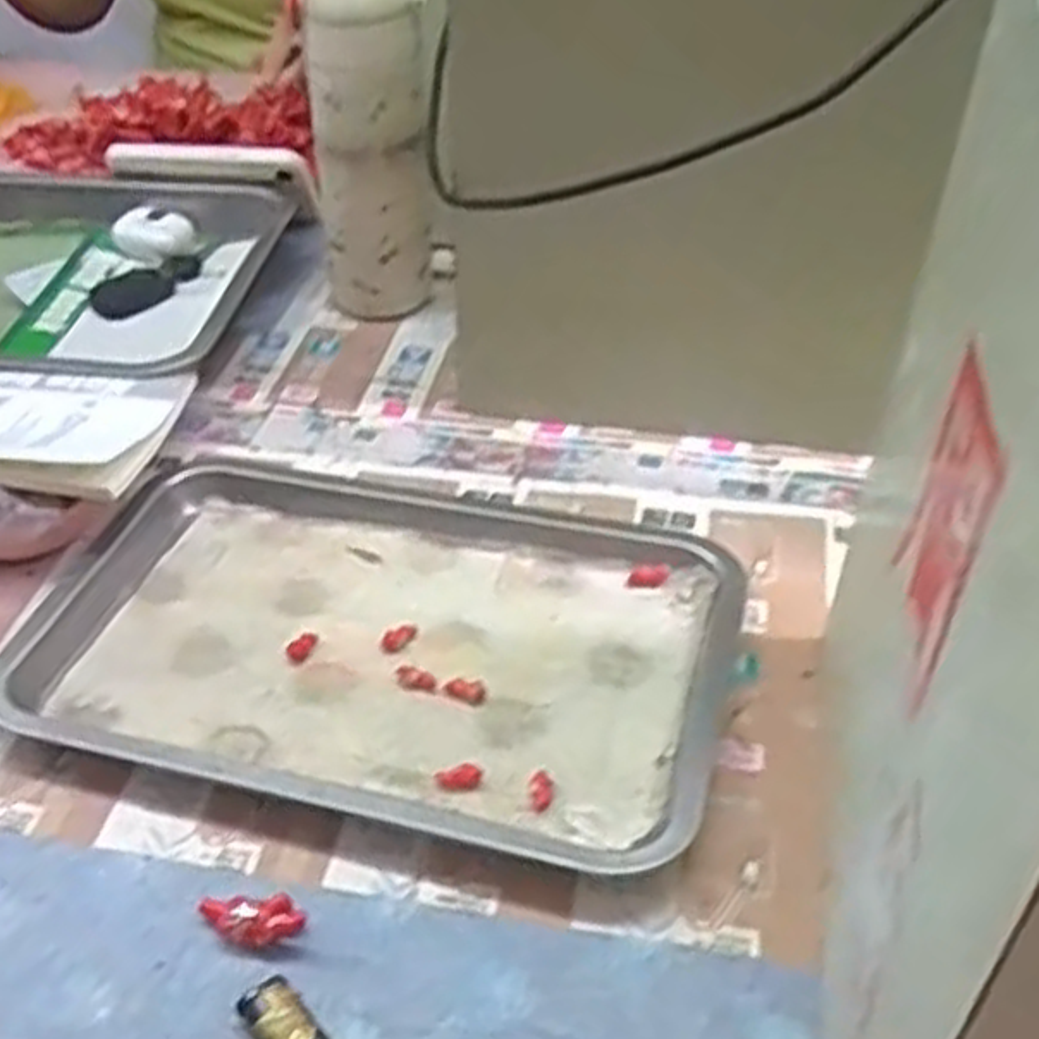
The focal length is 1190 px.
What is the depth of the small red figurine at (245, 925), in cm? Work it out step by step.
Edge pixels: (203, 920), (306, 916)
Actual size ~ 3.8 cm
Size in pixels = sqrt((306 - 203)**2 + (920 - 916)**2) = 103 px
Distance from the camera = focal length * actual size / size in pixels = 1190 * 3.8 / 103 = 43.9 cm
